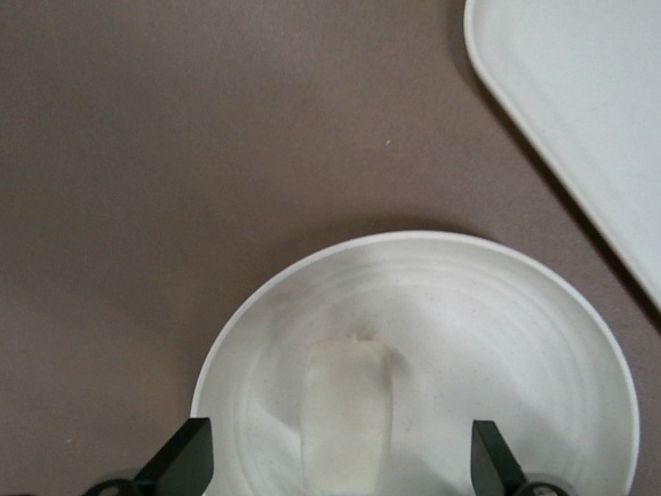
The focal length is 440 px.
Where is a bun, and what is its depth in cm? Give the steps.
Location: (345, 420)
Edge pixels: (347, 338), (347, 495)
Size in pixels = 495 - 338 = 157 px
Physical size ≈ 6.9 cm
Distance from the camera = focal length · physical size / size in pixels = 440 · 6.9 / 157 = 19.3 cm
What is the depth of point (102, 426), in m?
0.224
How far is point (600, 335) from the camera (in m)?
0.188
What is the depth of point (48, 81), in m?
0.189
